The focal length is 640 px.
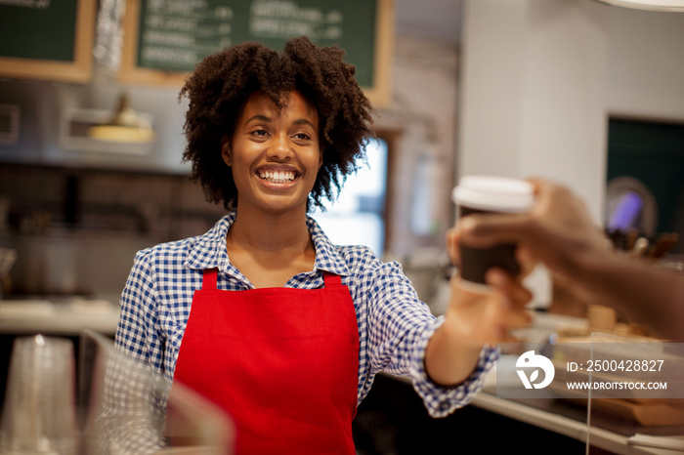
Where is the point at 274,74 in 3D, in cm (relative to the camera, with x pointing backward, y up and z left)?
(-130, 31, 14)

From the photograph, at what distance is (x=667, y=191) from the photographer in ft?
14.1

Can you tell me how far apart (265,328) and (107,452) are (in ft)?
1.68

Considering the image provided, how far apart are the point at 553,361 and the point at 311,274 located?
2.47 feet

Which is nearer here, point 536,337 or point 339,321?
point 339,321

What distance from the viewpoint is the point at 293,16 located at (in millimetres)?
3209

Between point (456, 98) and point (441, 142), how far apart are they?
0.48 meters

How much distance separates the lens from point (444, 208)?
19.5 feet

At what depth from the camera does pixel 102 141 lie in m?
4.47

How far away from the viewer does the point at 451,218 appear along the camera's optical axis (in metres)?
5.70

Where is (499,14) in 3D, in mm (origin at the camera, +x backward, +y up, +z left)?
(-3391, 1132, -837)

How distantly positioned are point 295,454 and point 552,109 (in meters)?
2.61

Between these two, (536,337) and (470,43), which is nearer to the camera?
(536,337)

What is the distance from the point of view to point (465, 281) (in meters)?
0.77

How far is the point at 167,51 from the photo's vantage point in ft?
10.2

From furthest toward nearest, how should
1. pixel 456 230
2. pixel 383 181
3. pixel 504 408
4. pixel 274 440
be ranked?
pixel 383 181 → pixel 504 408 → pixel 274 440 → pixel 456 230

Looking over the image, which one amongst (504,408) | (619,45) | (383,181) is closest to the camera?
(504,408)

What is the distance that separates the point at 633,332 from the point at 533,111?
1642 mm

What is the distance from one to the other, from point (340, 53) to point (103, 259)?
3403mm

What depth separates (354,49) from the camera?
321 centimetres

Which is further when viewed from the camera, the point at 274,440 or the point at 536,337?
the point at 536,337

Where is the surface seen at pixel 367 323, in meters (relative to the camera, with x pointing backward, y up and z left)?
(-1.29, -0.19, -0.05)

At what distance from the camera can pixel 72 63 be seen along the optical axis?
3.00 m
